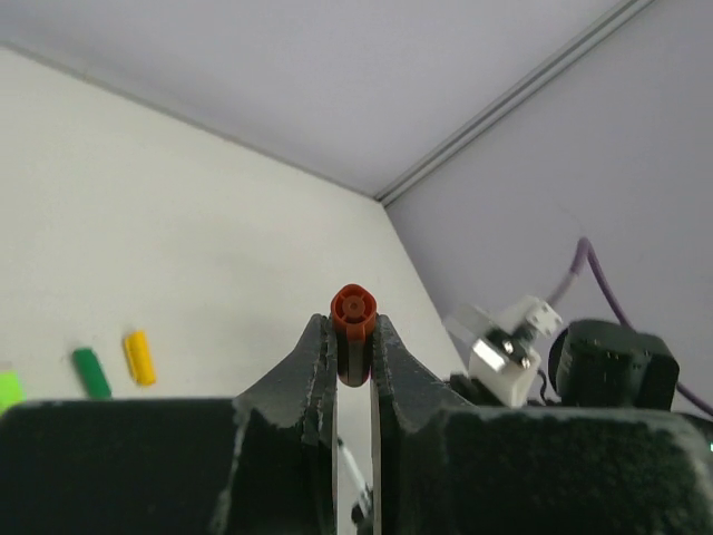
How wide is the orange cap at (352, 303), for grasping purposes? 1.2 centimetres
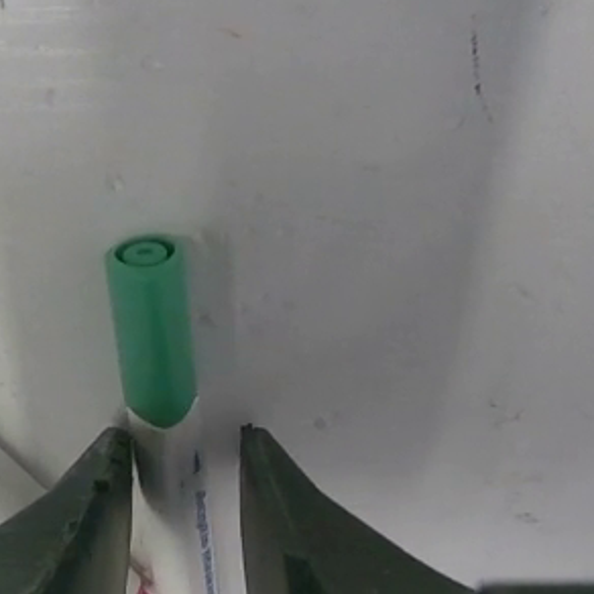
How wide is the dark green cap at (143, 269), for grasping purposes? 1.2 centimetres
